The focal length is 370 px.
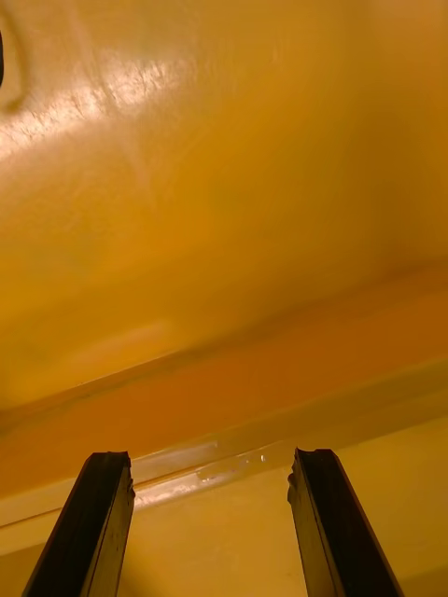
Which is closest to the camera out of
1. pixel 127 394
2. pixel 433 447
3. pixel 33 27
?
pixel 33 27

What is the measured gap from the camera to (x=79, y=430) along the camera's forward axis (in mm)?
184

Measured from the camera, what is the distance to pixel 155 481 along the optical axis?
0.159 meters

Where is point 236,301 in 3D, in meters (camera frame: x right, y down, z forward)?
(0.012, 0.007, 0.200)

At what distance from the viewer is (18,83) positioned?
0.157m

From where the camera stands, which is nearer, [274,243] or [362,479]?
[274,243]

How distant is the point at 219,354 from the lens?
0.197 metres

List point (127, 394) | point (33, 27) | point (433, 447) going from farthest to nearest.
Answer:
point (433, 447), point (127, 394), point (33, 27)

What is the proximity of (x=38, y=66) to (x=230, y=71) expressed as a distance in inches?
3.23

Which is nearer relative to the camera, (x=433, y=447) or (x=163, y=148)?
(x=163, y=148)

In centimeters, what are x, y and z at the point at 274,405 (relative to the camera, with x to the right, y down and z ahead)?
(2.5, 4.8, 15.2)

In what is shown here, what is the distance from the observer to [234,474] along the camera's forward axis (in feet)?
0.521

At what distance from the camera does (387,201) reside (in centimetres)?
18.2

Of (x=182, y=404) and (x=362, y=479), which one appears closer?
(x=182, y=404)

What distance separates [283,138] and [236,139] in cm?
2.2

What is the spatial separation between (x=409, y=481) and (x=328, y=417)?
16.2 cm

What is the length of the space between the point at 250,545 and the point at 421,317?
8.68 inches

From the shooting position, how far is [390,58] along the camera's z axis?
6.26 inches

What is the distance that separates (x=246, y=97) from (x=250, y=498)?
9.83 inches

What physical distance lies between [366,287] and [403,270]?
0.071 ft

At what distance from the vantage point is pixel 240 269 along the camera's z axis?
193 millimetres

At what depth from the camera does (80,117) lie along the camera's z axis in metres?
0.163

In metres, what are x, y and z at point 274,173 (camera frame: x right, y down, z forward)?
(0.029, -0.055, 0.176)
